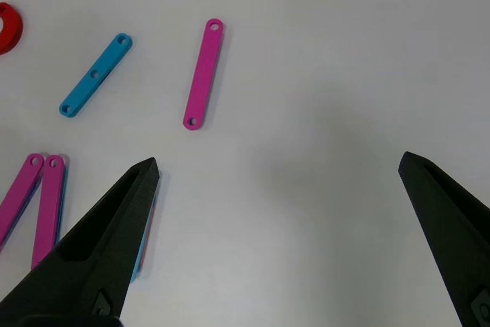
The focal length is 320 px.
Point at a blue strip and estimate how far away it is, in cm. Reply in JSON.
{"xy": [118, 47], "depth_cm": 35.8}
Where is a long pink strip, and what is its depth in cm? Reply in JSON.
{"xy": [47, 221], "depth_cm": 33.3}
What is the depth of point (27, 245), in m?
0.34
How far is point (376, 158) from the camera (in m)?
0.33
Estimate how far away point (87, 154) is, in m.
0.35
